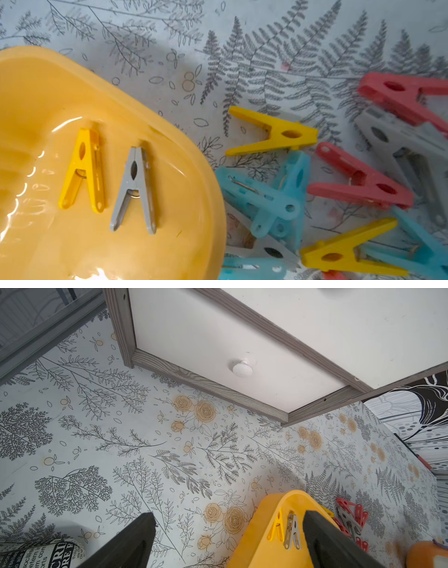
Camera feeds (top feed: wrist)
Distance from camera to the grey clothespin seen at [136, 190]: does it exceed 14 inches? (yes/no) no
Distance from camera to the yellow clothespin seen at [82, 170]: does it exceed 3 inches? (yes/no) yes
Distance from camera to pixel [169, 155]: does it exceed 20 inches? (yes/no) no
Distance from camera to pixel [418, 159]: does it exceed 9.8 inches? (yes/no) no
Distance from camera to pixel [121, 64]: does it exceed 16 inches? (yes/no) no
Distance from camera to pixel [431, 36]: does it exceed 4.6 inches? (yes/no) yes
